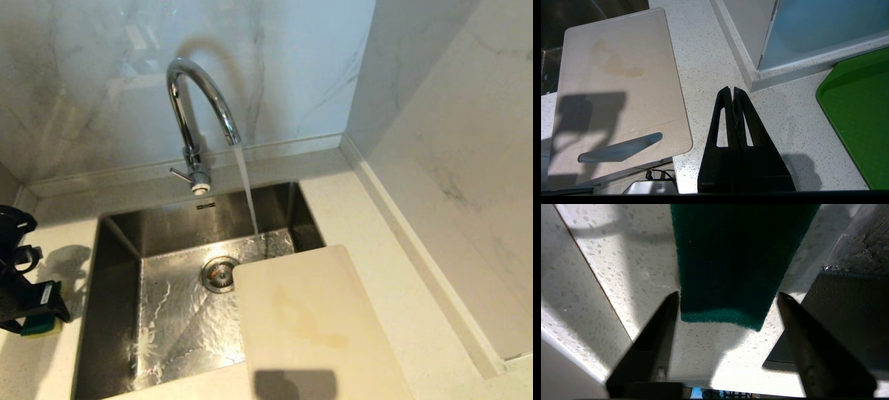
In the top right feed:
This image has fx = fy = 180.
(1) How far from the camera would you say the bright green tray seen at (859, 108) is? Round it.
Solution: about 34 cm
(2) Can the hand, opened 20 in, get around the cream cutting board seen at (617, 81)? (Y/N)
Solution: Y
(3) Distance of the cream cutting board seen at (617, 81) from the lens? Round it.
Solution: about 40 cm
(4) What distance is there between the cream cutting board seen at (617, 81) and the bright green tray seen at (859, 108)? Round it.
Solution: about 51 cm
